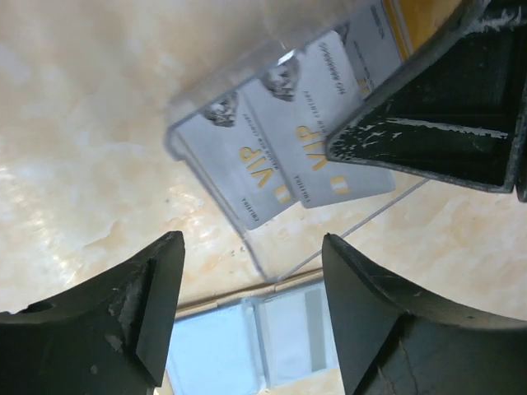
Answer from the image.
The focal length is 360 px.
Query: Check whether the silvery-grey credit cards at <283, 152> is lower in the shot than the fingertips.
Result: No.
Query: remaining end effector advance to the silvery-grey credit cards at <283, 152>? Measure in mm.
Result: The silvery-grey credit cards at <283, 152>: 65 mm.
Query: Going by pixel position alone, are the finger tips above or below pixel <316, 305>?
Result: In the image, the finger tips are above pixel <316, 305>.
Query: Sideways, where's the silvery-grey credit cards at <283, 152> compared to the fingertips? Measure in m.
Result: My estimate is 0.02 m right.
